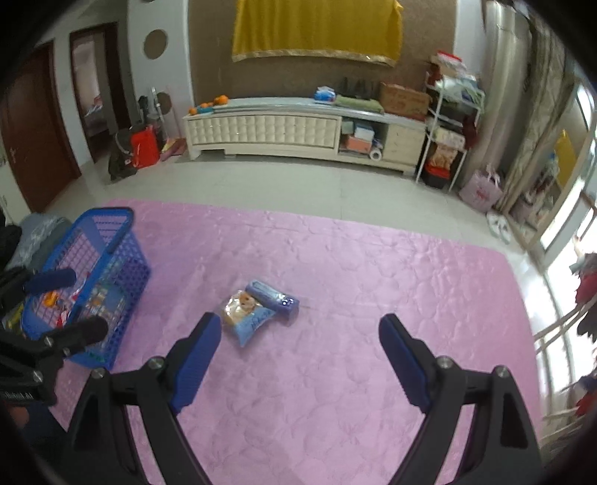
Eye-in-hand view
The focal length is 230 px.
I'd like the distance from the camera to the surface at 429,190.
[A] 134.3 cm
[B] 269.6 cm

[A]

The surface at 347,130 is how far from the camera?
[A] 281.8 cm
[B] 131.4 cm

[B]

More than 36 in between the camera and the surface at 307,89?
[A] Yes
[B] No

[A]

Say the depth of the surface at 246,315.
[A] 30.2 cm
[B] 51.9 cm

[A]

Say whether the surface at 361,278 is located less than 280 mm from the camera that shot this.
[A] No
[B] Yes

[A]

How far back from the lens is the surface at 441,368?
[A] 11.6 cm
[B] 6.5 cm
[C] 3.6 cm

[B]

